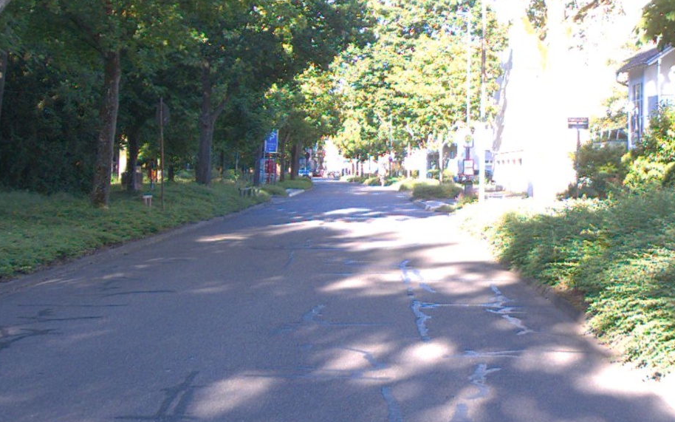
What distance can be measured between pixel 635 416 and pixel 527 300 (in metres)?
7.08

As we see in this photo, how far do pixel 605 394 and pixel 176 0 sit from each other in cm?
2345

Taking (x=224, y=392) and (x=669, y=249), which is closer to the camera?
(x=224, y=392)

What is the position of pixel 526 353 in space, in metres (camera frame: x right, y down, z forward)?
(1.65, 1.18, 10.34)

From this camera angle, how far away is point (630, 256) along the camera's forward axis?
11653 mm

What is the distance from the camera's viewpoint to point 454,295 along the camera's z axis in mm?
14956

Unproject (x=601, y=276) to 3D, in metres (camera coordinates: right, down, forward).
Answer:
(2.58, 0.61, 11.55)

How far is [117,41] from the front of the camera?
90.2 feet

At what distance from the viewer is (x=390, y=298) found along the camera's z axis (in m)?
14.7

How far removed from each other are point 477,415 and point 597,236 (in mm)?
6324

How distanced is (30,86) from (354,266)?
2509cm

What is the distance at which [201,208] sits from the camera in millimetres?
36580

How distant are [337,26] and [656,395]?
3707 cm

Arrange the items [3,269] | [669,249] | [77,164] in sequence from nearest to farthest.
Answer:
[669,249] → [3,269] → [77,164]

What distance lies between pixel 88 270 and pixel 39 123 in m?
23.0

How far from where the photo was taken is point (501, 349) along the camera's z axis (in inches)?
415

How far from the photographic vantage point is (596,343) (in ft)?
36.4

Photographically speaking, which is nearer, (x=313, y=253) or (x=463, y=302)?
(x=463, y=302)

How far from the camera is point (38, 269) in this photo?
1800 centimetres

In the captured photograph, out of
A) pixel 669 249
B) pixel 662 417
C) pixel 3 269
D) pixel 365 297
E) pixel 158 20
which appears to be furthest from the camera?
pixel 158 20

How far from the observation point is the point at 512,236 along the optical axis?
2023 cm

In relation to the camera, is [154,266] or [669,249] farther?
[154,266]

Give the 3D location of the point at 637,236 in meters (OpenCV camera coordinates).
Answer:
(3.08, 0.24, 12.11)
